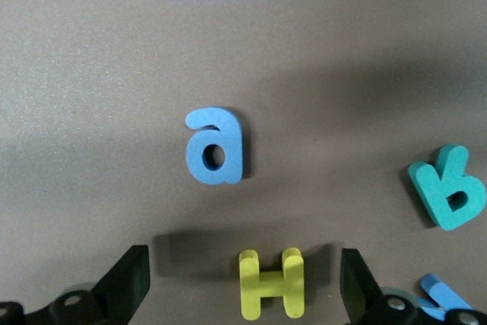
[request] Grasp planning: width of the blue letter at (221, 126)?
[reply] 0.9 inches.
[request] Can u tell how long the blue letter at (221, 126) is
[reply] 1.3 inches.
